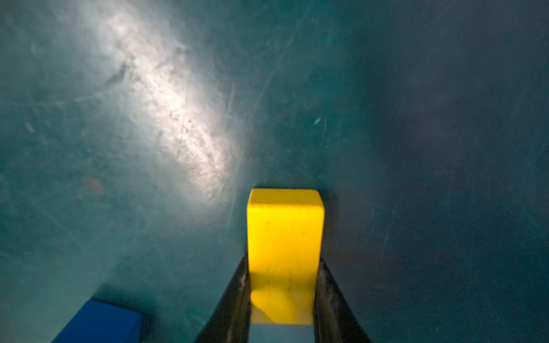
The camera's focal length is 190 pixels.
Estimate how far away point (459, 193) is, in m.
0.083
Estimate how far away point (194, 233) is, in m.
0.091
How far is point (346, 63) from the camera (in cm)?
6.9
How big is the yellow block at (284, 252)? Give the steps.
Real size ≈ 5.8 cm
Edge pixels: (283, 323), (286, 189)
Apparent size = √((286 − 283)² + (323 − 189)²) = 134 px
